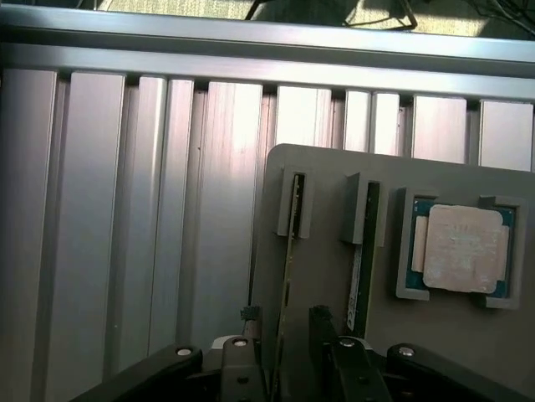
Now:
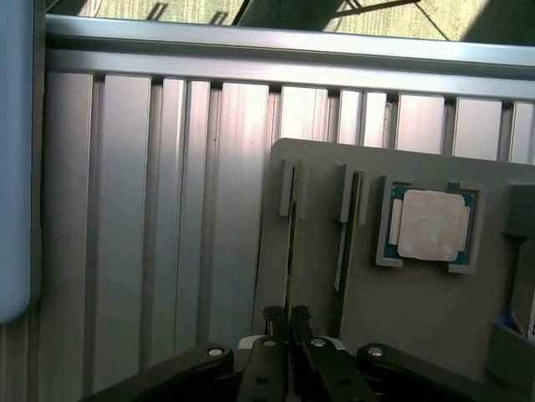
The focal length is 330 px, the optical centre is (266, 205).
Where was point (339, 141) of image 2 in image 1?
[346, 148]
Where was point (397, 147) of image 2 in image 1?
[414, 156]
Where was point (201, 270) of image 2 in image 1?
[180, 305]
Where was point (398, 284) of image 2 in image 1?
[423, 322]
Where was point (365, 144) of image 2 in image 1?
[377, 152]
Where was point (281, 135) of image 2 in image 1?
[276, 142]
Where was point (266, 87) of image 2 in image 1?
[259, 87]
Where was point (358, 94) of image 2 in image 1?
[366, 95]
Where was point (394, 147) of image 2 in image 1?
[410, 156]
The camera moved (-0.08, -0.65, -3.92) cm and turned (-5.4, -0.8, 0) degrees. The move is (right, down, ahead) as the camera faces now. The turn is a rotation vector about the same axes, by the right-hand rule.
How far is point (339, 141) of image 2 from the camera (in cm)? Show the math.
Match in image 1: (346, 148)
Lens distortion: small
With the camera's turn undone = (346, 148) rotated by (5.4, 0.8, 0) degrees = (353, 115)
Shift in y = 115 − 141 = -26 px
Pixels from centre = 115 − 205 = -90 px
Depth = (focal length × move down − pixels from centre × move ahead) ÷ shift = (330 × (-0.65) − (-90) × (-3.92)) ÷ (-26) = (-214.5 − 352.8) ÷ (-26) = -567.3 ÷ (-26) = 21.8 cm
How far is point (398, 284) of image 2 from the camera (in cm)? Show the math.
Match in image 1: (423, 322)
Lens distortion: small
With the camera's turn undone = (423, 322) rotated by (5.4, 0.8, 0) degrees = (424, 289)
Shift in x = 424 − 398 = 26 px
Pixels from centre = 424 − 266 = 158 px
Depth = (focal length × move right − pixels from centre × move ahead) ÷ shift = (330 × (-0.08) − 158 × (-3.92)) ÷ 26 = (-26.4 − (-619.36)) ÷ 26 = 592.96 ÷ 26 = 22.8 cm
